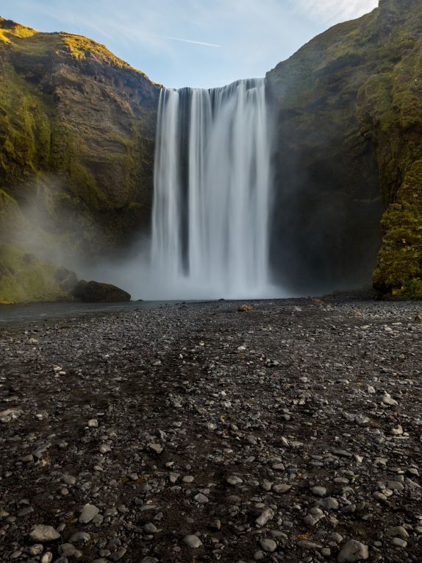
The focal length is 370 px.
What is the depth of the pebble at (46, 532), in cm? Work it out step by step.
Edge pixels: (29, 534), (60, 534)
True size ≈ 28.0 cm
Size in the image = 60 - 29 = 31 px
Depth = focal length × true size / size in the image = 370 × 28.0 / 31 = 334.2 cm
